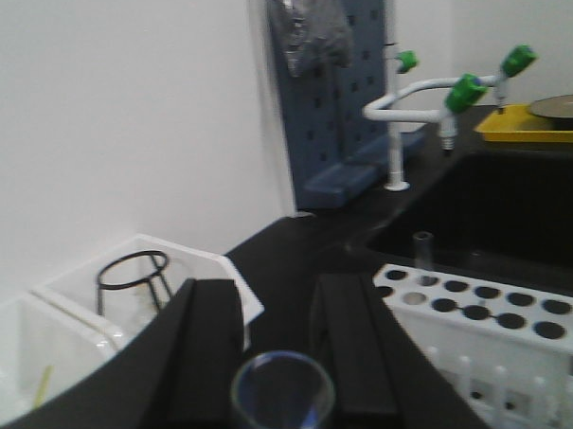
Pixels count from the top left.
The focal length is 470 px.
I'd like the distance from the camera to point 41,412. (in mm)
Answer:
~67 millimetres
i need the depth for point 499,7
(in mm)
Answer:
~1254 millimetres
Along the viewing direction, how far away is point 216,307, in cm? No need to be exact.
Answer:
~11 centimetres
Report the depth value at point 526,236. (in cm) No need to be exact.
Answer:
~103 centimetres
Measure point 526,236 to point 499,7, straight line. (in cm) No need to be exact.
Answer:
~65 centimetres
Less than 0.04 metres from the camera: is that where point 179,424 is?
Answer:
no
